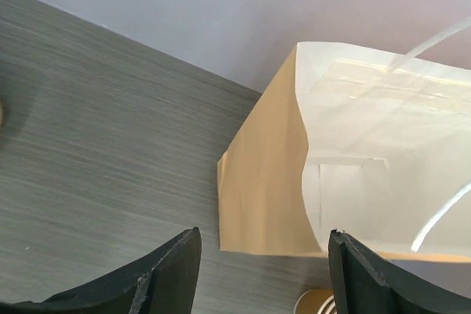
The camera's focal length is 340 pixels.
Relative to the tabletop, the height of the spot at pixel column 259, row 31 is 120mm.
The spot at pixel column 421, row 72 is 271mm above the tabletop.
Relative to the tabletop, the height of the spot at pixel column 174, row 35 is 47mm.
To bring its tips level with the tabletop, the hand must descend 277mm.
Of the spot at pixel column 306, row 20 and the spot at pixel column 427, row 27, the spot at pixel column 306, row 20 is lower.
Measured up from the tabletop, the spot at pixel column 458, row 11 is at 244mm.
